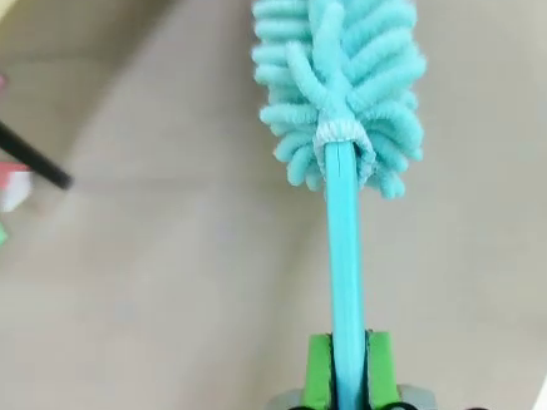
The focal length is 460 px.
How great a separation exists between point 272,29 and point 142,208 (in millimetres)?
196

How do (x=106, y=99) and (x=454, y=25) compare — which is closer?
(x=106, y=99)

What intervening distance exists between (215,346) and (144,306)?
5.5cm

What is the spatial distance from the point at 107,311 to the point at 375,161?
22.2 centimetres

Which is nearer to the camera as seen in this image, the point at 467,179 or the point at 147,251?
the point at 147,251

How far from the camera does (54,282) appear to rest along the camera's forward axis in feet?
0.963

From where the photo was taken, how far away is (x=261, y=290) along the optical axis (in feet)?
0.996

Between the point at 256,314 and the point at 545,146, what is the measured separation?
0.279 m

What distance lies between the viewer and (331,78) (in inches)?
5.27

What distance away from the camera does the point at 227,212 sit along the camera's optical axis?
1.022 feet

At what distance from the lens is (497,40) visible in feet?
1.181

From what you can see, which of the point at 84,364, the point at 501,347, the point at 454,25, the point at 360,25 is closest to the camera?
the point at 360,25

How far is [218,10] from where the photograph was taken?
1.117ft

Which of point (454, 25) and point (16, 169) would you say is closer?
point (16, 169)

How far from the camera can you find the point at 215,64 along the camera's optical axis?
33.1 cm

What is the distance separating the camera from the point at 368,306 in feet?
1.006

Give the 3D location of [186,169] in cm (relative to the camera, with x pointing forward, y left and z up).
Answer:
(31.5, 6.1, 2.5)

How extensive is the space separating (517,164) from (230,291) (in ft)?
0.818

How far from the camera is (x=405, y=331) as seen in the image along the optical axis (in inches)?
12.01

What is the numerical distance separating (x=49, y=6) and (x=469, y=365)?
44.6cm

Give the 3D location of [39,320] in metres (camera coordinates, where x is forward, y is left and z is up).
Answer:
(0.288, 0.168, -0.079)

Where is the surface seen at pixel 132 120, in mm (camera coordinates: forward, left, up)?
(318, 103, 61)

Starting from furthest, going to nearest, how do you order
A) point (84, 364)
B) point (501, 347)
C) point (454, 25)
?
point (454, 25), point (501, 347), point (84, 364)
